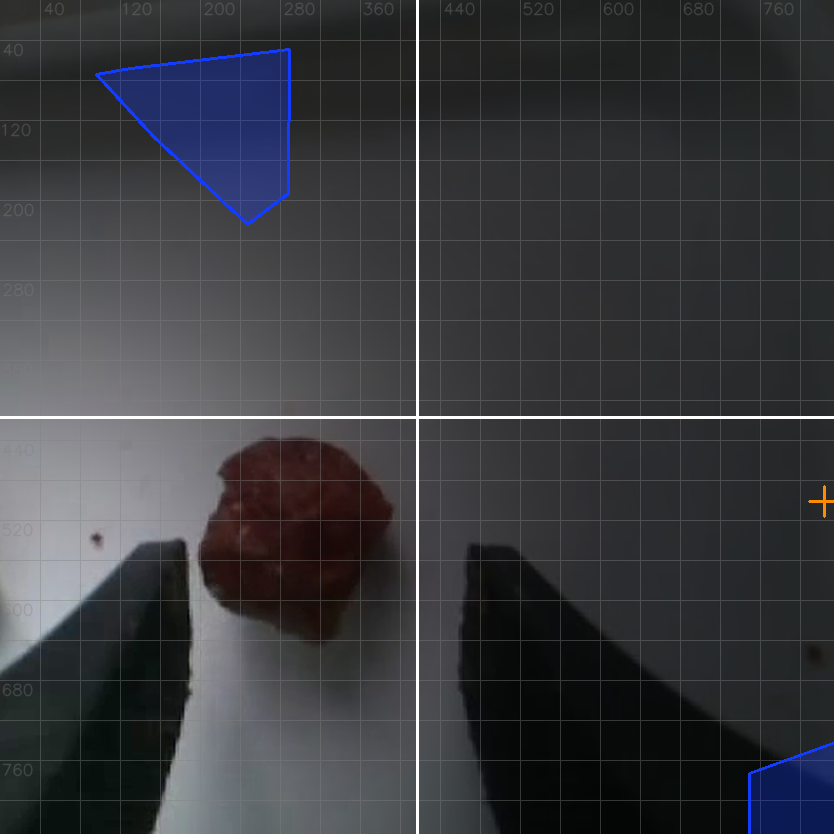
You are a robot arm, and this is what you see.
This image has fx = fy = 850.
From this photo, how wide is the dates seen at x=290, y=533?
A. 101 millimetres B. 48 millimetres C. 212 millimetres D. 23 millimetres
D.
